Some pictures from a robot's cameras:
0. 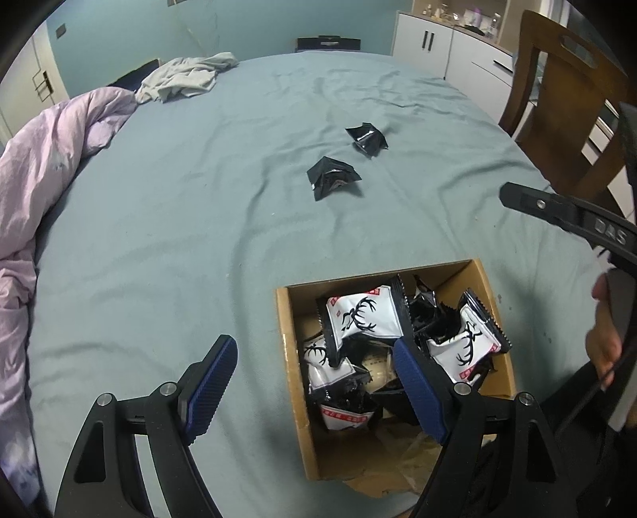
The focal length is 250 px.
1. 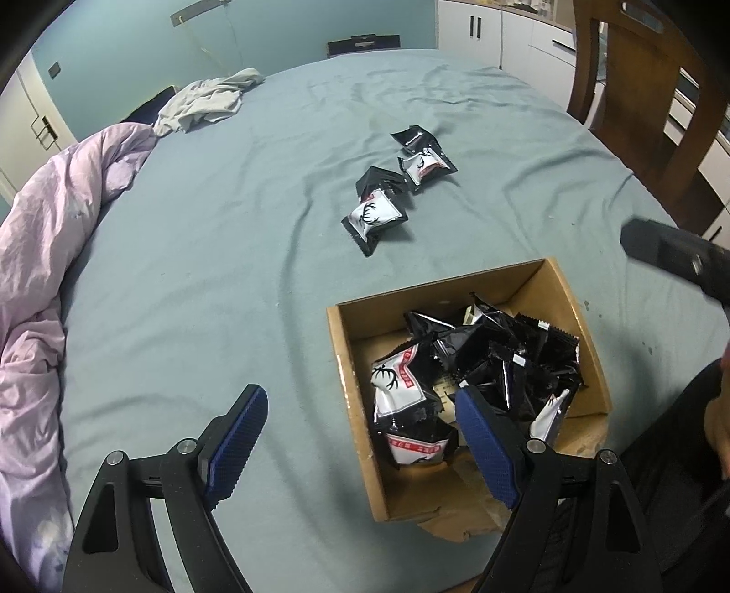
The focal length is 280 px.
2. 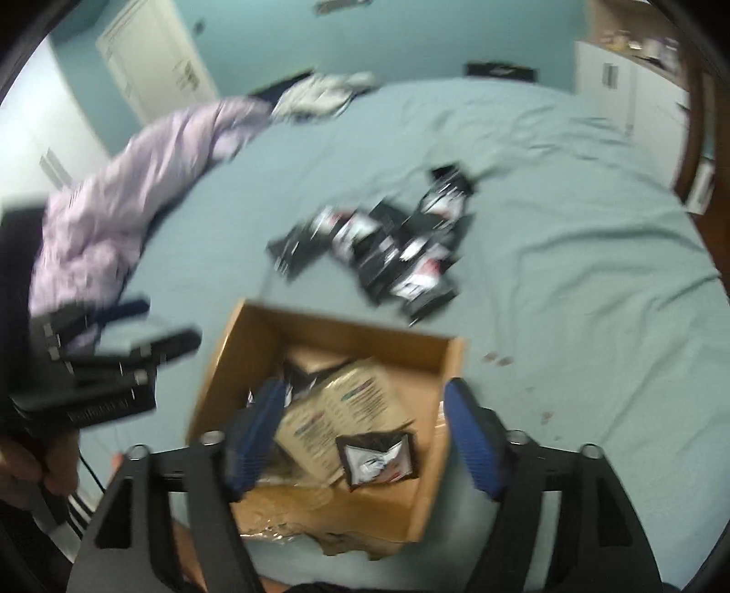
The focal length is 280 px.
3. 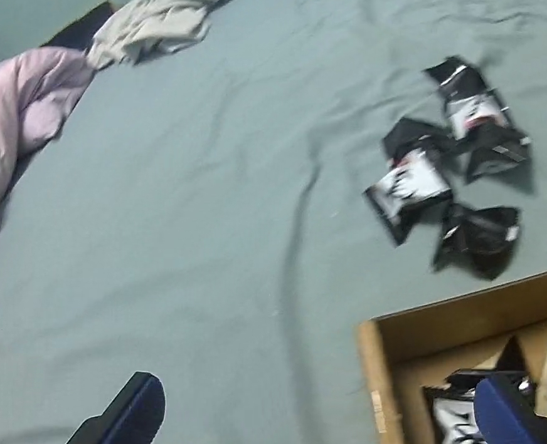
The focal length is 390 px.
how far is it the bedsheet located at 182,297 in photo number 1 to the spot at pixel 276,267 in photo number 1 5 in.
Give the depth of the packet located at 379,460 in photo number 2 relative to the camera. 7 in.
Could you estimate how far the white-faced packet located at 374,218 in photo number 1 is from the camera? 11 in.
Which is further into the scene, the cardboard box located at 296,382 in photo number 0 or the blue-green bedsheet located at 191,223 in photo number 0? The blue-green bedsheet.
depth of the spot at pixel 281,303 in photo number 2 12 in.
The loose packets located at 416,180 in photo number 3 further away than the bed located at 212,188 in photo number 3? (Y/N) N.
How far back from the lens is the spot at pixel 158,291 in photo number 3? 12 in.
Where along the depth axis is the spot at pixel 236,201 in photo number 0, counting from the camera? 12 in.
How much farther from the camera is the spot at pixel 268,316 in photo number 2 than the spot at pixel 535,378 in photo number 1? 3 in.
